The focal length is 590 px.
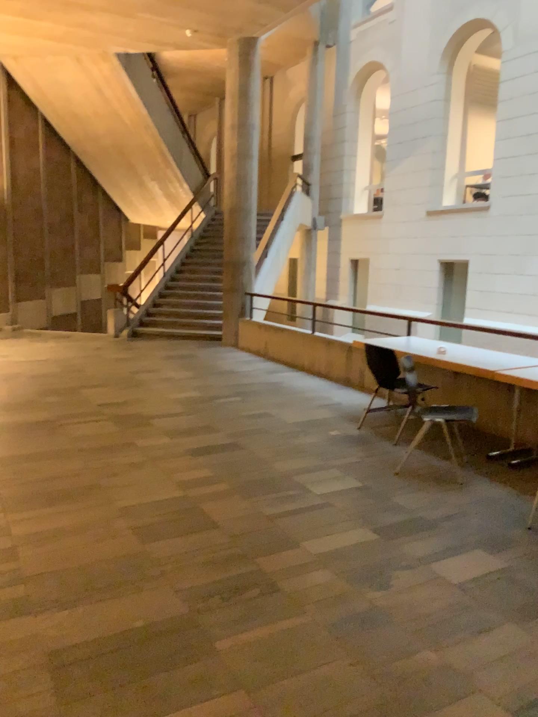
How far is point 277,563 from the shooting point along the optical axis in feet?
9.82

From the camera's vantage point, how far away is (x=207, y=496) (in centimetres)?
379

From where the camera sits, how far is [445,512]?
3.64 m

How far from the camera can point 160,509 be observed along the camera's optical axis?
3564 millimetres

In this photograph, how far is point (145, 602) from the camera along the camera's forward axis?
2629 mm

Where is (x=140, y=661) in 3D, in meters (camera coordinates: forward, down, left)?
(2.25, 1.17, 0.50)

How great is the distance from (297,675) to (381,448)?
2.78m

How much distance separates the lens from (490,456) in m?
4.66

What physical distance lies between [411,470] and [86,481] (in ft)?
7.56

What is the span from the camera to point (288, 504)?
12.2ft

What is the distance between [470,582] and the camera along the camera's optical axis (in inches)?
112

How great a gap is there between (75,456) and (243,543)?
1791 millimetres

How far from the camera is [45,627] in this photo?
2.43m

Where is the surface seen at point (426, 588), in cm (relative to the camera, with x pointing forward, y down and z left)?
(280, 110, -74)

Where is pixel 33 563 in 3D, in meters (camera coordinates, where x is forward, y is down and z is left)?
(2.92, 1.02, 1.17)

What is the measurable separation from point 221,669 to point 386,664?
637mm
